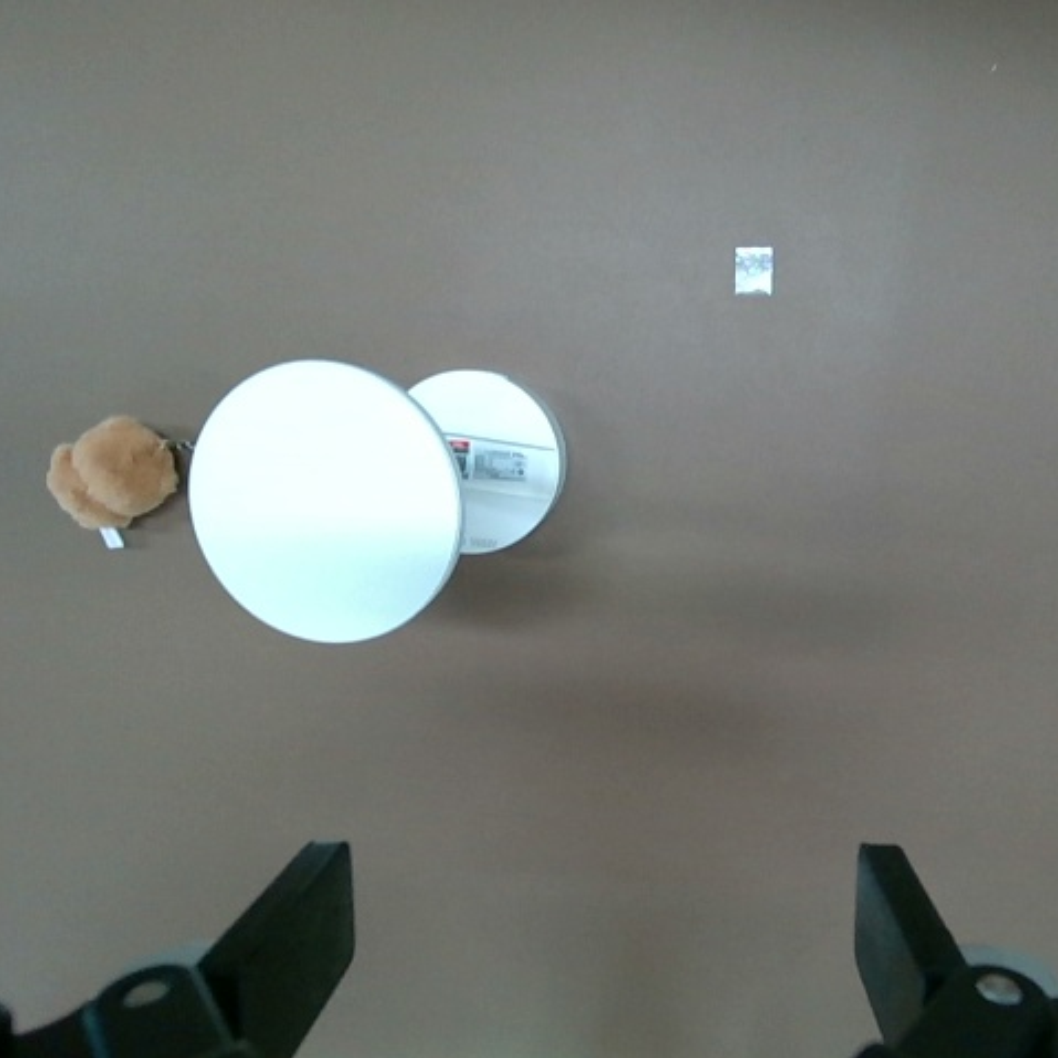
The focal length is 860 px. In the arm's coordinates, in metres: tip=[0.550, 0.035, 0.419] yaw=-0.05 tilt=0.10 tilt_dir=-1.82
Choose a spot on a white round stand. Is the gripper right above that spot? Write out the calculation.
White round stand: pixel (500, 429)
Where the gripper would land: (657, 514)
Error right in the image ≈ -0.098 m
Error up in the image ≈ 0.061 m
Image right, in the arm's axes = (cos(yaw), sin(yaw)) = (cos(-0.05), sin(-0.05)) = (0.999, -0.050)
Image up, in the arm's axes = (-sin(yaw), cos(yaw)) = (0.050, 0.999)
Move = error right × image right + error up × image up = -0.098 × (0.999, -0.050) + 0.061 × (0.050, 0.999) = (-0.095, 0.066) m
Target = tip + move = (0.550, 0.035) + (-0.095, 0.066) = (0.455, 0.101) m
Length of the move = √((-0.095)² + 0.066²) = 0.116 m
Lined up (within 0.02 m)? 0.116 ≥ 0.02, so no
